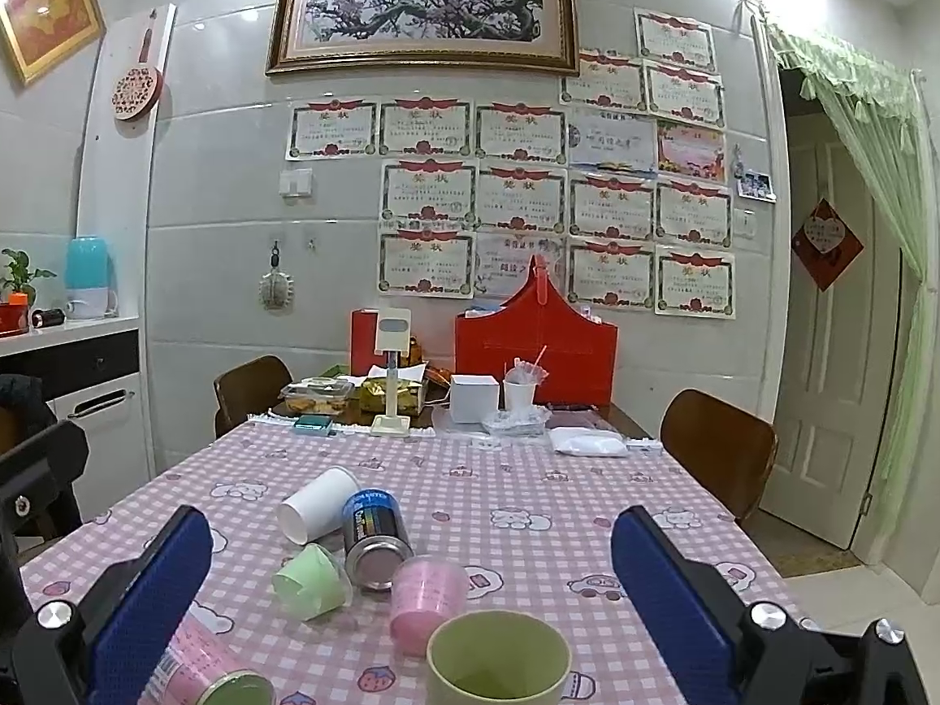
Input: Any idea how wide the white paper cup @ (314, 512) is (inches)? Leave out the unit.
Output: 2
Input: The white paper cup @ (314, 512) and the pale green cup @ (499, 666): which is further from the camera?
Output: white paper cup
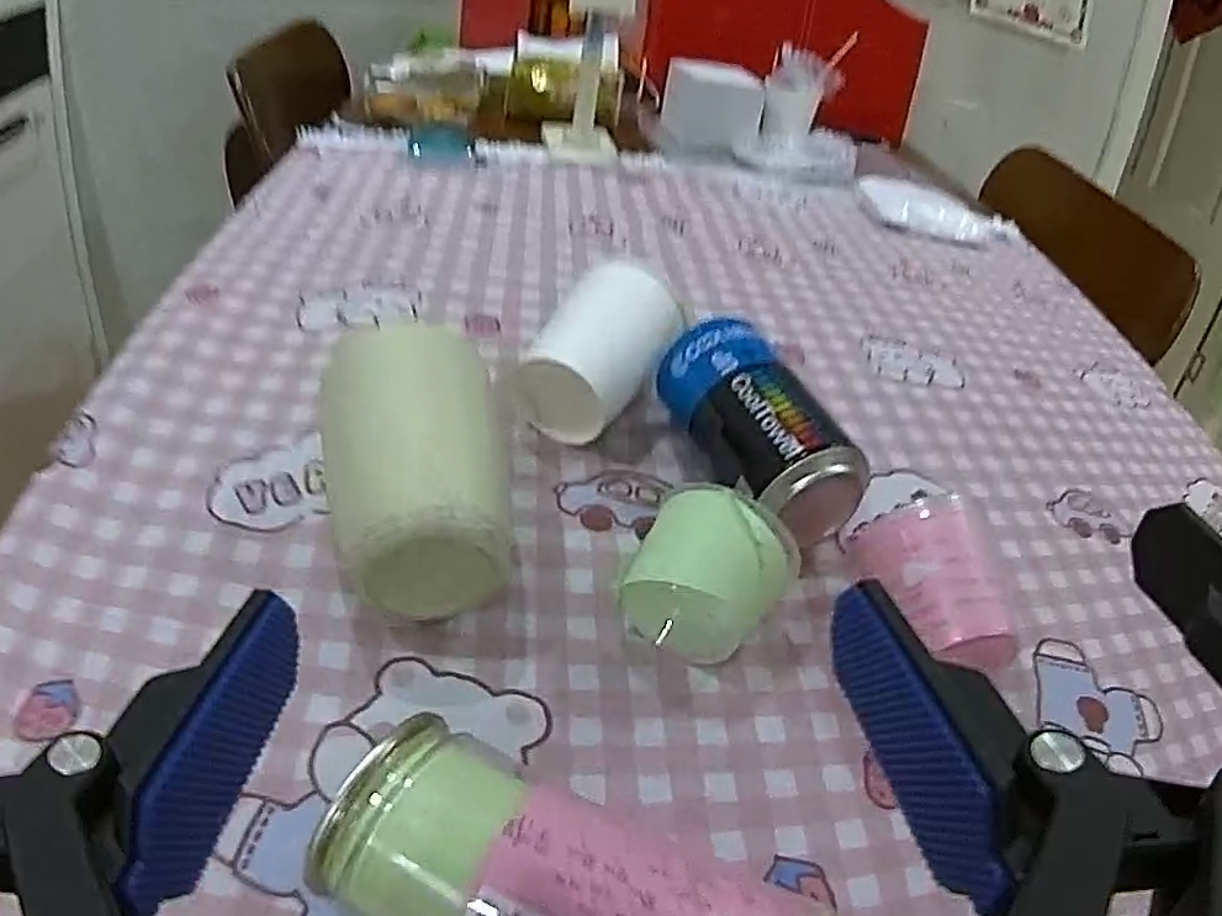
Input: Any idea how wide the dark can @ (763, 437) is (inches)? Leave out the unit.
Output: 2
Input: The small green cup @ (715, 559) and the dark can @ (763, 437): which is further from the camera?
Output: dark can
